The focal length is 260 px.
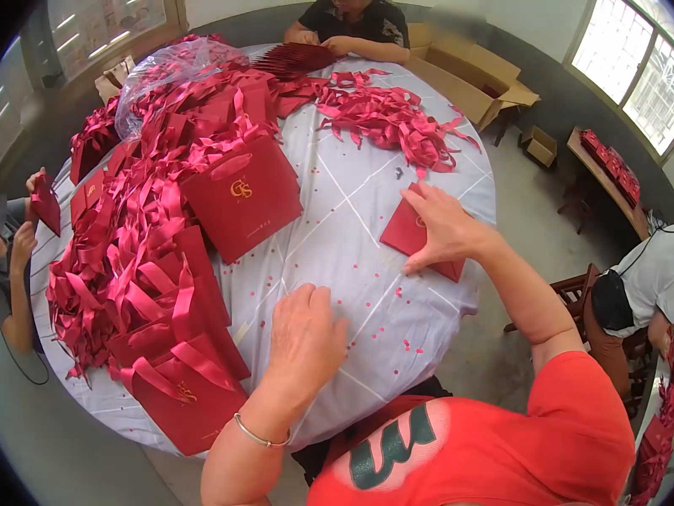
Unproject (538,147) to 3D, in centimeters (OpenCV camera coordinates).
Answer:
(186.9, -100.8, 172.8)

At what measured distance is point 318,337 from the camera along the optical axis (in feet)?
0.784

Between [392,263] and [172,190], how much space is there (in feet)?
1.100

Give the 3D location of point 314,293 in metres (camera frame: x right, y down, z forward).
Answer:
(-0.025, 0.045, 0.284)

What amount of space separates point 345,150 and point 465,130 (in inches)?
13.88

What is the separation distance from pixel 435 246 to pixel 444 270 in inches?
2.29

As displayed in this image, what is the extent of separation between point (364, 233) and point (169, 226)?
0.281 metres

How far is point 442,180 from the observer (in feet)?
1.501

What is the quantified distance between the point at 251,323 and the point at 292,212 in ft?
0.583

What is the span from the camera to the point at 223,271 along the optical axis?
34.9cm

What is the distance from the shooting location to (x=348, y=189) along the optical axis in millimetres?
434

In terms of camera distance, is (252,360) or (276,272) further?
(276,272)

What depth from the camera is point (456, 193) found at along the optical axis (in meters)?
0.446

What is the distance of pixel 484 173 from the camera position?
0.492 metres

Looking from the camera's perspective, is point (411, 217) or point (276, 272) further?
point (411, 217)

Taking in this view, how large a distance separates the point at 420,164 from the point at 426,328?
314 millimetres

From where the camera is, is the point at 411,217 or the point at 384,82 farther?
the point at 384,82

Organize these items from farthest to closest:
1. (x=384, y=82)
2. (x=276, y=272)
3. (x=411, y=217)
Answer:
(x=384, y=82)
(x=411, y=217)
(x=276, y=272)

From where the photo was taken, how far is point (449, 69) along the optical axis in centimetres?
117.9

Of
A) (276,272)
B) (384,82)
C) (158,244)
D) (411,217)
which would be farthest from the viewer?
(384,82)

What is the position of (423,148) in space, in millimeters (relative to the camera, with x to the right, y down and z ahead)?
(171, -212, 472)

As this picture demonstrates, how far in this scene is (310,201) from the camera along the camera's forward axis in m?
0.417

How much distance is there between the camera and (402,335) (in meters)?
0.324
